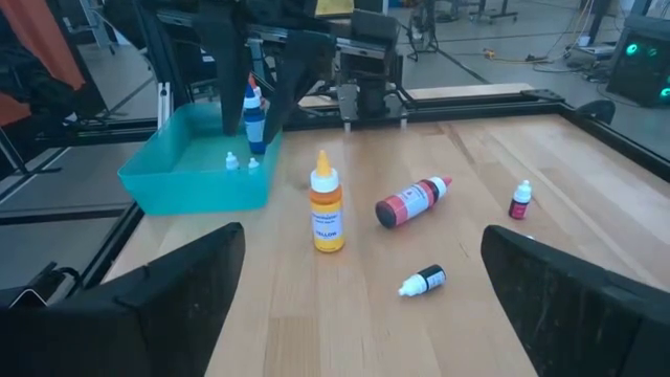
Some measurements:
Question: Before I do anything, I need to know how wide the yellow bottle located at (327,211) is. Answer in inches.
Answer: About 1.3 inches

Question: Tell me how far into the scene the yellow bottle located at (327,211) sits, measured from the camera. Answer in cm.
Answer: About 34.8 centimetres

